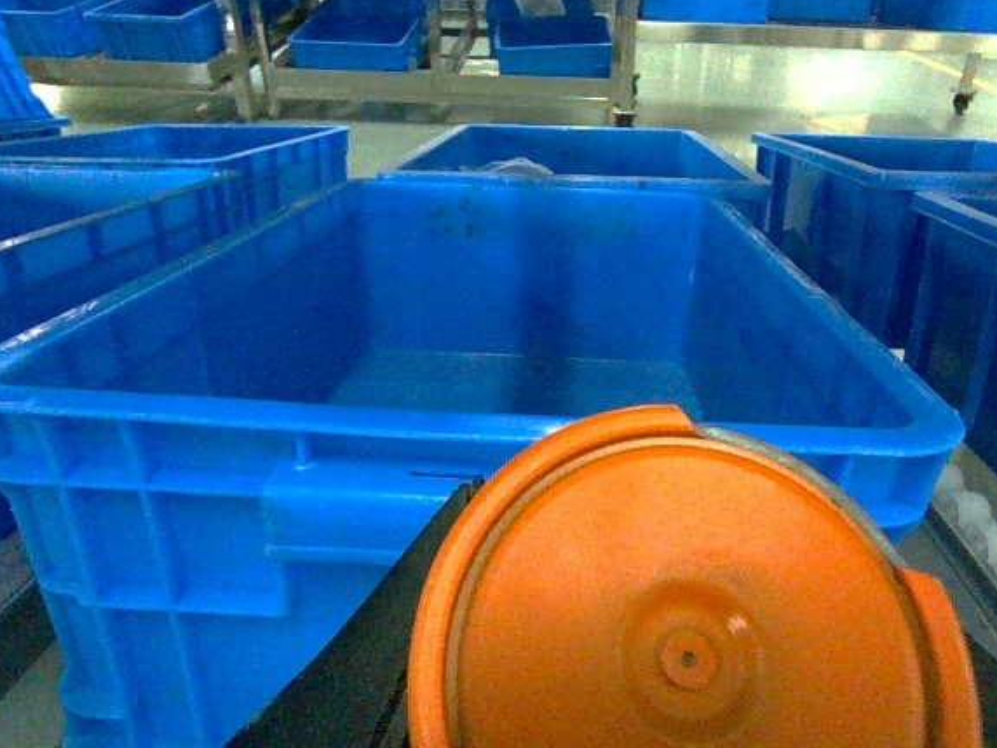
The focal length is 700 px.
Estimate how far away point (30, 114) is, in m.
1.01
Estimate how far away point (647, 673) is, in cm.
6.2
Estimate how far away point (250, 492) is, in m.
0.21
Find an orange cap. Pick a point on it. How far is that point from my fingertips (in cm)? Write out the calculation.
Where the fingertips would meet: at (617, 502), depth ≈ 10.1 cm
Orange cap: at (691, 609), depth ≈ 6.3 cm
Forward = object depth − fingertip depth = 6.3 − 10.1 = -3.8 cm
Right of the fingertips ≈ 0.3 cm
Down from the fingertips ≈ 0.1 cm
Straight-line distance = √(forward² + right² + down²) = √((-3.8)² + 0.3² + 0.1²) = 3.8 cm
